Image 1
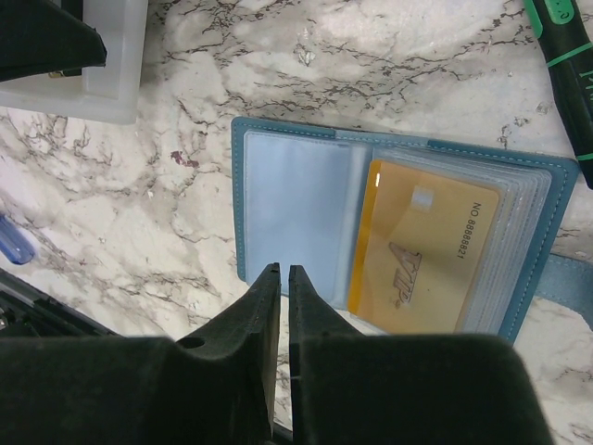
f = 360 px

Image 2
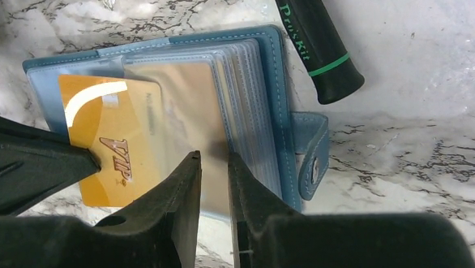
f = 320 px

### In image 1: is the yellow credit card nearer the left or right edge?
right

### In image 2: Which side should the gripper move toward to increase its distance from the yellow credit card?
right

